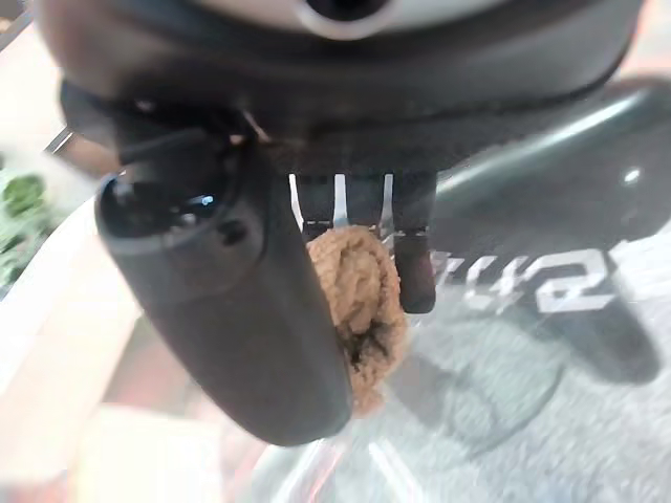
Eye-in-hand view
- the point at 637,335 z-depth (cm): 15
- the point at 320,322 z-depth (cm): 7
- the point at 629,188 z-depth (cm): 14
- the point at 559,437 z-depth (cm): 15
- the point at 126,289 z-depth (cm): 32
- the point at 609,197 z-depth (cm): 14
